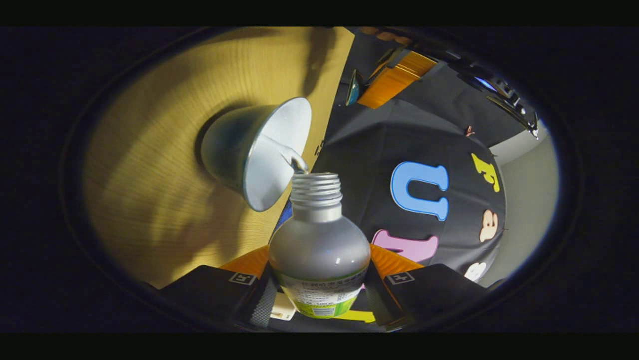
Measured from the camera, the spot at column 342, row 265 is 8.3 cm away.
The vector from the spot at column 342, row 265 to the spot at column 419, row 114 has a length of 88.0 cm.
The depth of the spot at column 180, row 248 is 8.6 cm.
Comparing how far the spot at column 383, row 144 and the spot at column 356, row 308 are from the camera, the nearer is the spot at column 356, row 308.
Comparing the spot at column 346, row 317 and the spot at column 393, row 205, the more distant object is the spot at column 393, row 205.
